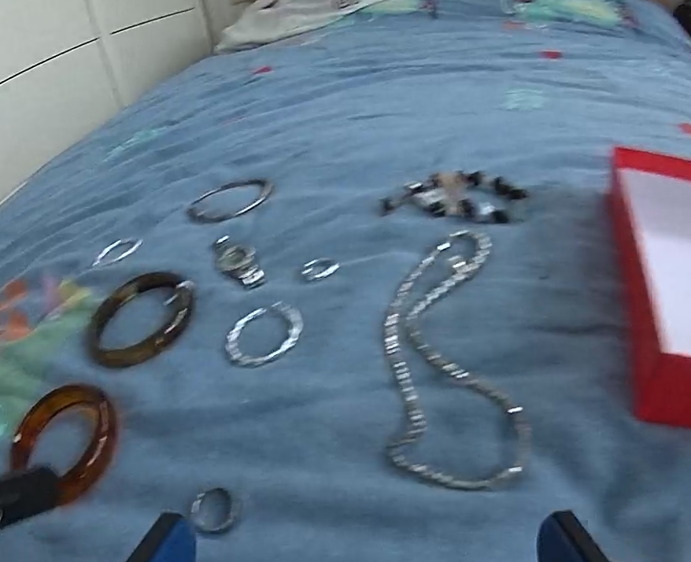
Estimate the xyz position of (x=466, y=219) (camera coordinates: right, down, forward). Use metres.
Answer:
(0.074, -0.039, 0.293)

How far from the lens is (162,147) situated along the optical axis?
0.576 m

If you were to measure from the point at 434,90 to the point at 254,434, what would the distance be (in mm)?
495

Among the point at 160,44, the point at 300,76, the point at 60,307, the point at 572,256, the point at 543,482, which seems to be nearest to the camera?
the point at 543,482

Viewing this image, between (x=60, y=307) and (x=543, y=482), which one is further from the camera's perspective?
(x=60, y=307)

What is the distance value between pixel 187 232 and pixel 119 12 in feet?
5.056

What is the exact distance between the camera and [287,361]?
0.232 meters

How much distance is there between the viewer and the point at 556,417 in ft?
0.562

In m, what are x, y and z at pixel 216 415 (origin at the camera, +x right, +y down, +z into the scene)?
(-0.061, 0.061, 0.214)

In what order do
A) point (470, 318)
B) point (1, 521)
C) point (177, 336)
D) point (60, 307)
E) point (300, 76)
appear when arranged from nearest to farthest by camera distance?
point (1, 521) < point (470, 318) < point (177, 336) < point (60, 307) < point (300, 76)

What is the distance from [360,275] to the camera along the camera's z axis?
0.270 m

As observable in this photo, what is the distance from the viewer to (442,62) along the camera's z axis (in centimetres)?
69.2

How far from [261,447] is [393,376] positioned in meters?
0.065

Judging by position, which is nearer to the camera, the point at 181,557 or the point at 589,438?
the point at 181,557

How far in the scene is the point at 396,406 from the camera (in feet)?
0.638

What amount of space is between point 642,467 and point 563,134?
0.344 m

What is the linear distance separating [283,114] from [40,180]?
457 millimetres

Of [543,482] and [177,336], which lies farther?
[177,336]

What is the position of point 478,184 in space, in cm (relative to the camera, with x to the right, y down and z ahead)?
(9.0, -6.9, 32.3)

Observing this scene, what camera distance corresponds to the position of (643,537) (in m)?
0.127

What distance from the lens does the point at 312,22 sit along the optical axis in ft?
4.256

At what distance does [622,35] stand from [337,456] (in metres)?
1.295

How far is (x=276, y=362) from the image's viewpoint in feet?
0.767
